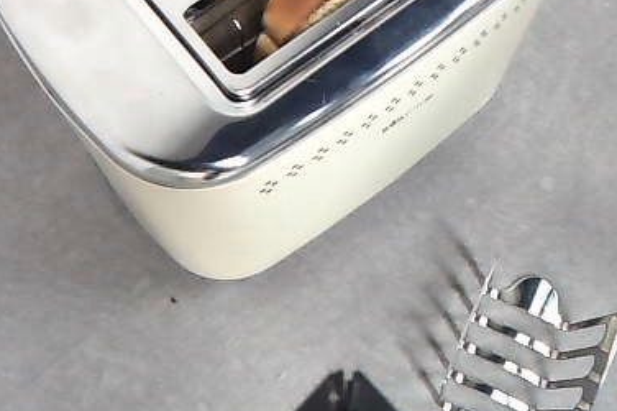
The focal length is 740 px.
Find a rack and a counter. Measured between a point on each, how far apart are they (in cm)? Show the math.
Rack: pixel (530, 369), depth ≈ 44.8 cm
Counter: pixel (4, 346), depth ≈ 43.6 cm
Offset across the image ≈ 31.0 cm
Depth offset = 44.8 − 43.6 = 1.2 cm
Total distance = √(offset across the image² + depth offset²) = √(31.0² + 1.2²) = 31.0 cm
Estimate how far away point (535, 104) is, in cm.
50.1
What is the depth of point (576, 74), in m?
0.509
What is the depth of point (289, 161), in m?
0.304
